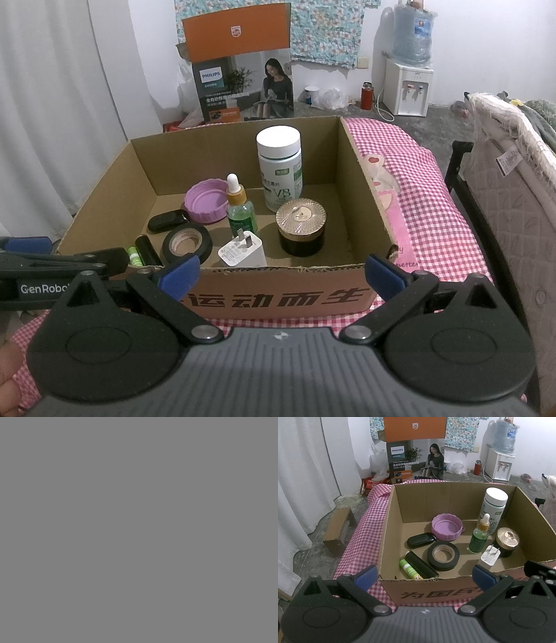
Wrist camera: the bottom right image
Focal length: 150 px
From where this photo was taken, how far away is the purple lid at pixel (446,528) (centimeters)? About 36.0 centimeters.
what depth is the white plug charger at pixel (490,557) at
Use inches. About 9.5 inches.
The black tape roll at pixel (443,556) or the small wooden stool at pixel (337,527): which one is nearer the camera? The black tape roll.
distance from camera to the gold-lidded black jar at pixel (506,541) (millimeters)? About 272 millimeters.
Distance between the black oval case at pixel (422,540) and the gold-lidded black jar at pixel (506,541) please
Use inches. About 7.4 inches.
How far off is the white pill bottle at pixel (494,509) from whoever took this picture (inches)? About 11.3 inches.
